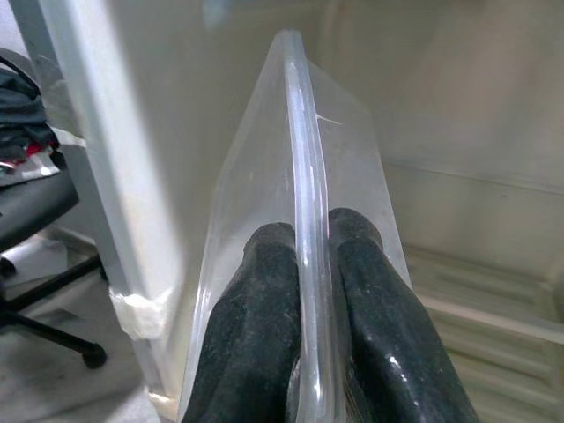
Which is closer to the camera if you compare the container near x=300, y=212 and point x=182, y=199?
The container near x=300, y=212
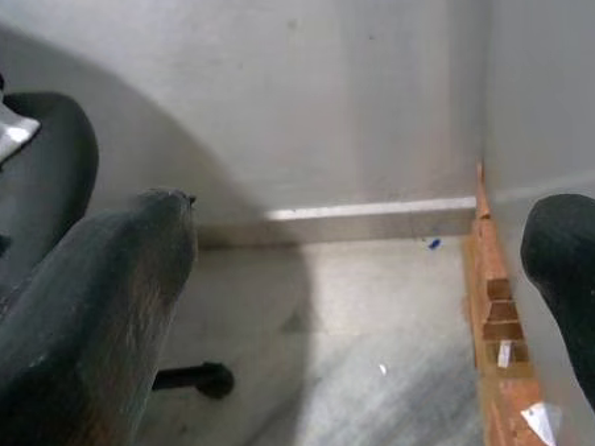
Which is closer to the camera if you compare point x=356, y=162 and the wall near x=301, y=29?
The wall near x=301, y=29
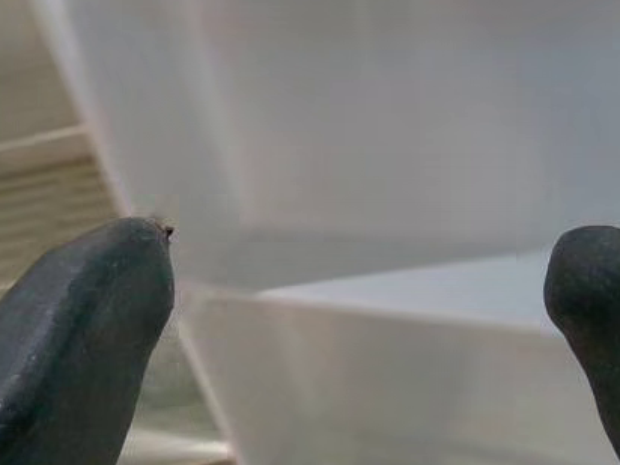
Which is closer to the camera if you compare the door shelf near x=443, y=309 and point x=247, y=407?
The door shelf near x=443, y=309
